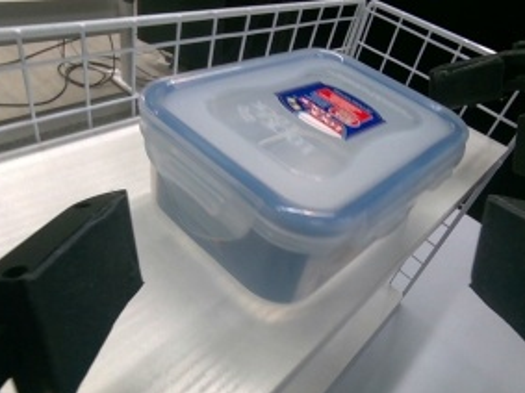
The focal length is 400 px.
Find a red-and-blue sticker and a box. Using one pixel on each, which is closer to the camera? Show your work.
Red-and-blue sticker: at (325, 106), depth ≈ 16.6 cm
Box: at (299, 147), depth ≈ 14.0 cm
Comparison: 14.0 < 16.6
Answer: box
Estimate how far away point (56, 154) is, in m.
0.184
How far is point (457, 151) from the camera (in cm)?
16.7
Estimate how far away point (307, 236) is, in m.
0.116
